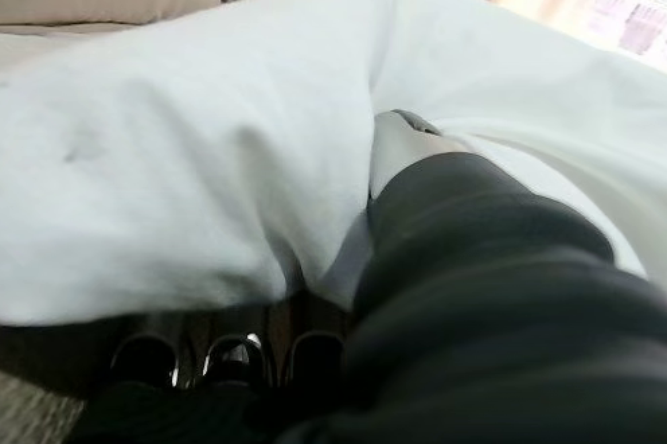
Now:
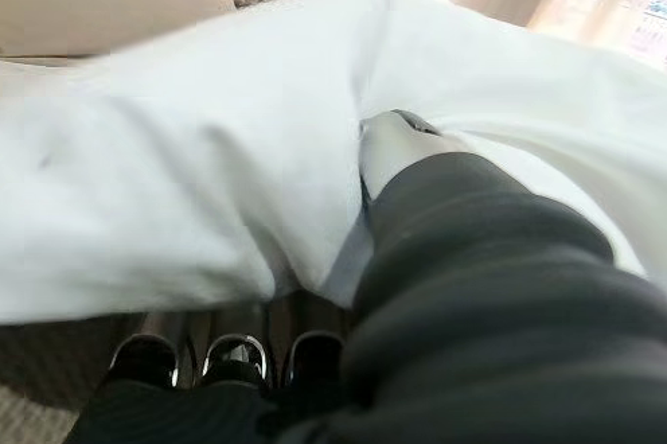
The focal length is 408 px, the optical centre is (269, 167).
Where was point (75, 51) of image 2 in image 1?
[46, 19]
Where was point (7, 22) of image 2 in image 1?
out of view
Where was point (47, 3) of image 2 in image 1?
out of view
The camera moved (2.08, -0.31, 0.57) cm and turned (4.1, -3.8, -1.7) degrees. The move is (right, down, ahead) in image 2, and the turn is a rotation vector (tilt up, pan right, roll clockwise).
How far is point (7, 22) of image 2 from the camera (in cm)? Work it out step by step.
In image 1: out of view, so can't triangulate
Estimated depth ≈ 65.8 cm
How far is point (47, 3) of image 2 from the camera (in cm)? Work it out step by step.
In image 1: out of view, so can't triangulate
Estimated depth ≈ 68.8 cm
